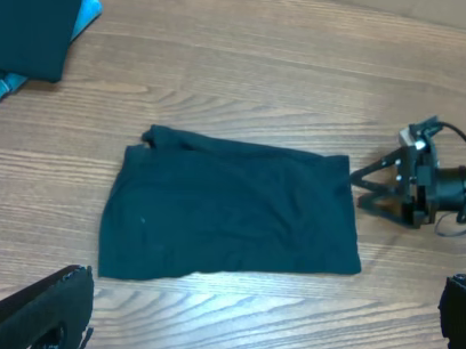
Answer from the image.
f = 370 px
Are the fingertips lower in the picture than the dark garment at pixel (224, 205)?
yes
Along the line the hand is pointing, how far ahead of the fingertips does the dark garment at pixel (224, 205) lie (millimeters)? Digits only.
348
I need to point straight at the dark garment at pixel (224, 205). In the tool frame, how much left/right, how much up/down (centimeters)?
left 6.1; down 20.8
